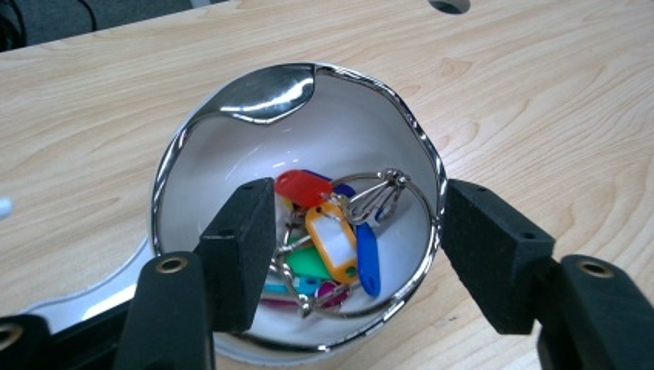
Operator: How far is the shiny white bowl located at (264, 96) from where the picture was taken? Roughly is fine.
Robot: Approximately 13cm.
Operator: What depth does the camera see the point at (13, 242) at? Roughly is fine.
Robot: Approximately 21cm.
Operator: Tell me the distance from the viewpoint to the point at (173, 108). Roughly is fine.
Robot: Approximately 27cm.
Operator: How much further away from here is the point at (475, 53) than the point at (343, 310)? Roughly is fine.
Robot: Approximately 16cm.
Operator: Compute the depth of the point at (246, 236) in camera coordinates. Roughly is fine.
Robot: Approximately 7cm.
